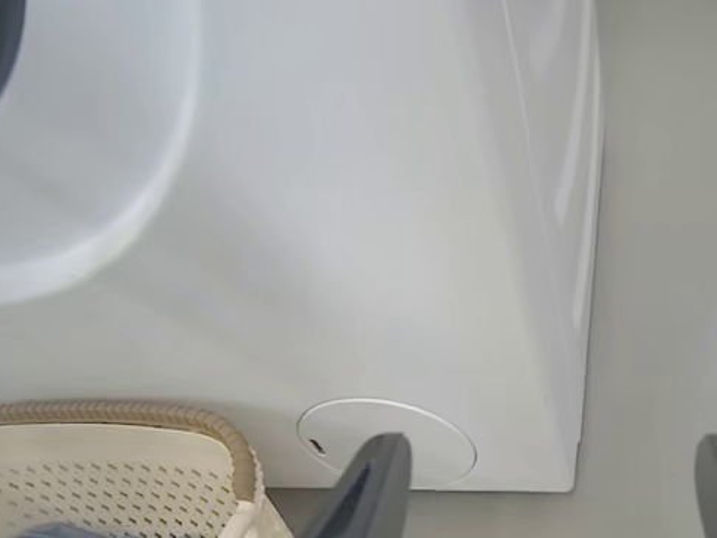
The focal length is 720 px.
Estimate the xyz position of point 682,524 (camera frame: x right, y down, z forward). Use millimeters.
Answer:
(198, 158, 408)

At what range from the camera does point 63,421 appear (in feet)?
1.548

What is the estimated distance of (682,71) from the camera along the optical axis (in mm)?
732

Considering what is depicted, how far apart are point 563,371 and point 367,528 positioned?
337 millimetres

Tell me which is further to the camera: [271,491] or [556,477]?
[271,491]

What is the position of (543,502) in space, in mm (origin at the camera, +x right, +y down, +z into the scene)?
(120, 154, 455)

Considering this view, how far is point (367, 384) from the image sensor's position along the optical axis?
0.390 meters

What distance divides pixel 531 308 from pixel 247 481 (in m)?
0.165

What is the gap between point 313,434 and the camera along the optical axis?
0.445 m

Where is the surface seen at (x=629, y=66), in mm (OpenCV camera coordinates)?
(294, -224, 769)

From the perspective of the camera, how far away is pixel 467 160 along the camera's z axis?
263mm

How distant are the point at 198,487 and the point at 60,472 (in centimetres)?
10.0

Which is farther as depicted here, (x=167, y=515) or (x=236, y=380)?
(x=167, y=515)

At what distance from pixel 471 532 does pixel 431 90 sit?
0.319 m

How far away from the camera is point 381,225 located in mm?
298

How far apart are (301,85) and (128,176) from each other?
0.110 m

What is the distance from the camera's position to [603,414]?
48.4 centimetres

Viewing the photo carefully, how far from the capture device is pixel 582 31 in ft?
1.673

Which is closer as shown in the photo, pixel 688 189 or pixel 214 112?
pixel 214 112

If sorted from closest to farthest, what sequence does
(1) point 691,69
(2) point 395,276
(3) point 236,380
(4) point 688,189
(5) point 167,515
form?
(2) point 395,276, (3) point 236,380, (5) point 167,515, (4) point 688,189, (1) point 691,69

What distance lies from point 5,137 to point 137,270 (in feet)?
0.242

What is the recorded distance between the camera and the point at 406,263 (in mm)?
310

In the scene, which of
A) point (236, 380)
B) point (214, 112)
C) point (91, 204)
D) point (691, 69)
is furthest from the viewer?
point (691, 69)
